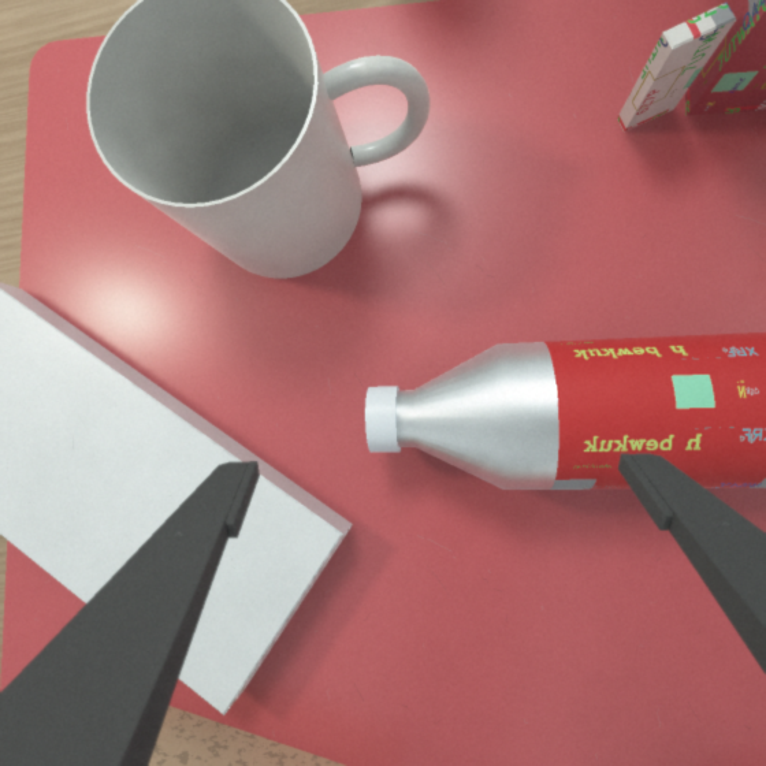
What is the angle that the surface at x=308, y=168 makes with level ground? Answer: 89 deg
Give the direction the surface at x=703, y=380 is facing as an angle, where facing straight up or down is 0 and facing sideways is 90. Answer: 20 deg
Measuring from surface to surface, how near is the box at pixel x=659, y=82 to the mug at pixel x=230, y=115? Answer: 9 centimetres
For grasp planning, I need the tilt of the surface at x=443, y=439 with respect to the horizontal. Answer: 39 deg
